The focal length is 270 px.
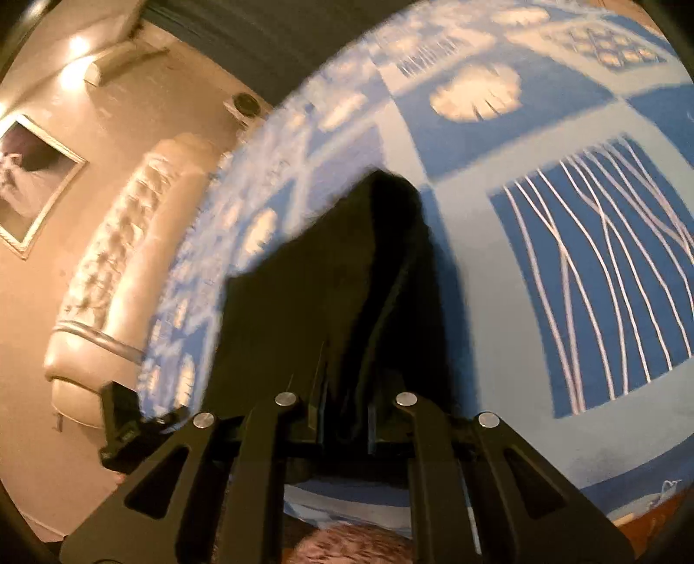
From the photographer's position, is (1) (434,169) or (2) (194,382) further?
(2) (194,382)

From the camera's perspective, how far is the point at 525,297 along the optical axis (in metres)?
0.135

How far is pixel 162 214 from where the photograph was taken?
127.1cm

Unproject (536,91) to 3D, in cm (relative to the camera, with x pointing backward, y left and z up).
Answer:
(-17.0, -19.3, 19.4)

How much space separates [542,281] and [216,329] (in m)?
0.479

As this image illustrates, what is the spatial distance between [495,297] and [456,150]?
0.509 ft

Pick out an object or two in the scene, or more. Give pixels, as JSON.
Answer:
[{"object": "pants", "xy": [325, 282]}, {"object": "cream tufted headboard", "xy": [109, 282]}]

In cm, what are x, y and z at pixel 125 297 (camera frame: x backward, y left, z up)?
(-97.7, 109.3, -8.1)

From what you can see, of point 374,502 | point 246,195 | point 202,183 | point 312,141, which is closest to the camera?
point 374,502

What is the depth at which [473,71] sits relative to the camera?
9.89 inches

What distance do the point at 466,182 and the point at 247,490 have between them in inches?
9.34

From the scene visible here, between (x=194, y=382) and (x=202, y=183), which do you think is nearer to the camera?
(x=194, y=382)

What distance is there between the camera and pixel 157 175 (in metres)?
1.333

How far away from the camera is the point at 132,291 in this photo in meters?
1.014

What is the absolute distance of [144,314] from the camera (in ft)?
3.352

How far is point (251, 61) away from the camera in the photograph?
1946mm

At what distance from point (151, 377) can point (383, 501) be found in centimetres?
101.2

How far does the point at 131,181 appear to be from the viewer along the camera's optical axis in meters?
1.228
